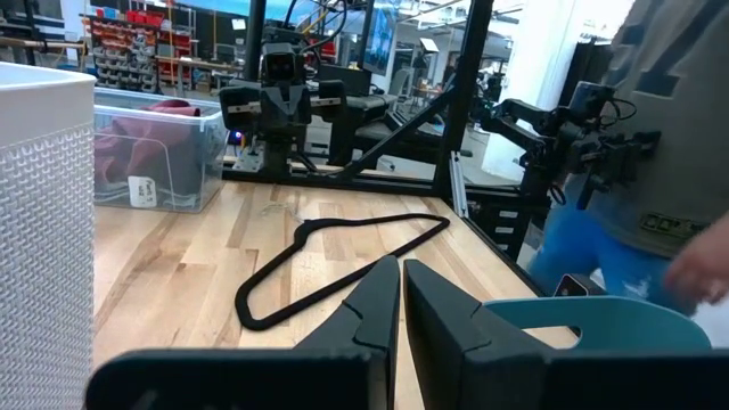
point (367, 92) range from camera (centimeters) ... 137
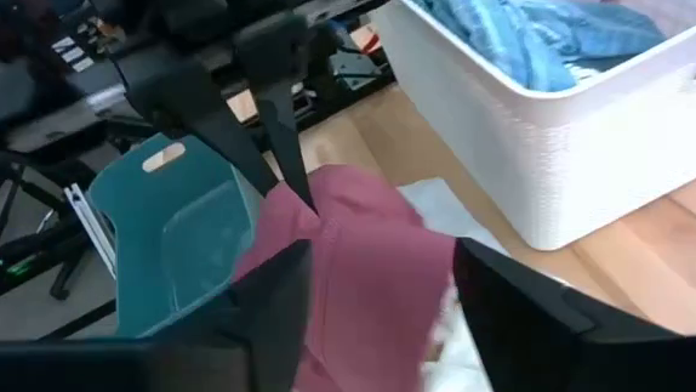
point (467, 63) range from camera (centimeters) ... 25
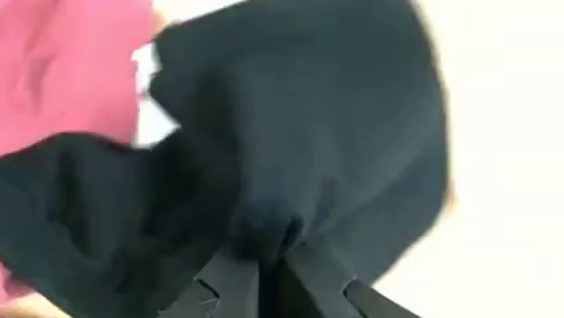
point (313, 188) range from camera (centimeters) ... 10
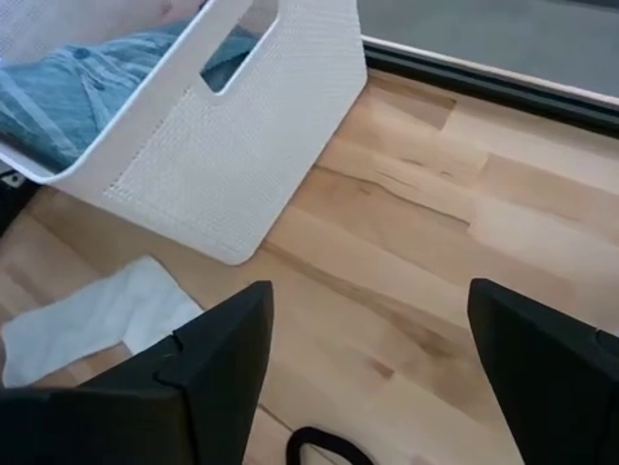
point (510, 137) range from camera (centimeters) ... 39
